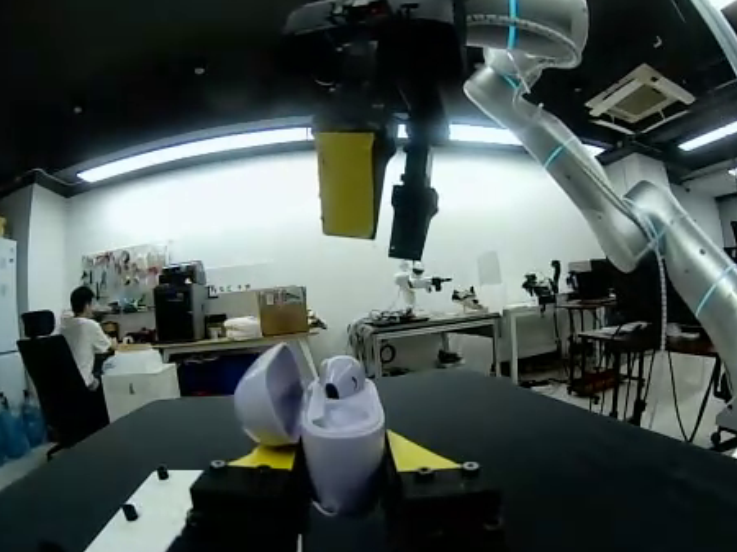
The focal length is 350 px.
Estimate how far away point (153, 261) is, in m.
2.988
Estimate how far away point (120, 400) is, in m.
1.822
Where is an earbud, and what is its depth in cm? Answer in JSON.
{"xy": [343, 374], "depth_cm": 10.9}
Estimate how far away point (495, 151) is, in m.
3.372
